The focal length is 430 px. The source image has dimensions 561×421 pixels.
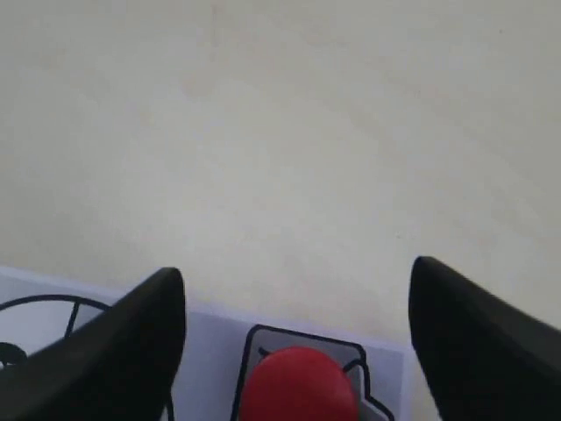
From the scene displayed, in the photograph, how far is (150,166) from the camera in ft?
0.703

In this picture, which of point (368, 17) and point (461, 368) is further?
point (368, 17)

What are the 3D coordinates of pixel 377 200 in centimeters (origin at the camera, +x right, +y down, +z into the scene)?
(4.6, 0.4, 20.5)

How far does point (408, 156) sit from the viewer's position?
213 mm

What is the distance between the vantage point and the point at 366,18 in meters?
0.244

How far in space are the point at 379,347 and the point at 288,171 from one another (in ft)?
0.293

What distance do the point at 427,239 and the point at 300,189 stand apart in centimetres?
6.3

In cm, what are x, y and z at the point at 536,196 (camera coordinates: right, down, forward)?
(12.1, 0.1, 20.4)

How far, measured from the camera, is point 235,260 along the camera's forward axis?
0.646ft

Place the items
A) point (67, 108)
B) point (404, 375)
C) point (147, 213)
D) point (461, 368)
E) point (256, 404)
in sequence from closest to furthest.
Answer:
point (461, 368)
point (256, 404)
point (404, 375)
point (147, 213)
point (67, 108)

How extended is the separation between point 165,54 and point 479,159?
0.566 feet

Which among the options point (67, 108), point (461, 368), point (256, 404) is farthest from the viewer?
point (67, 108)

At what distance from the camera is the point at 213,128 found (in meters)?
0.221

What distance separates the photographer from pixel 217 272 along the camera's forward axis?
19.5cm

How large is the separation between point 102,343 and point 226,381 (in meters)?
0.115

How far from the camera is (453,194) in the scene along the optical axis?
8.10 inches

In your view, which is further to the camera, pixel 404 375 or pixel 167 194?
pixel 167 194

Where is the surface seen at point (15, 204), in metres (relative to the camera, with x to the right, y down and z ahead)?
(-0.127, 0.006, 0.209)

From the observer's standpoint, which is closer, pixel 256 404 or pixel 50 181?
pixel 256 404

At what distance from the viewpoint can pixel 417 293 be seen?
0.113 m

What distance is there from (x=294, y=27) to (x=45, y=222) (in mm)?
164

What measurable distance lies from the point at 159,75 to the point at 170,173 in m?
0.058

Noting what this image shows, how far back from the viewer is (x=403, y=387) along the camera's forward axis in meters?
0.177
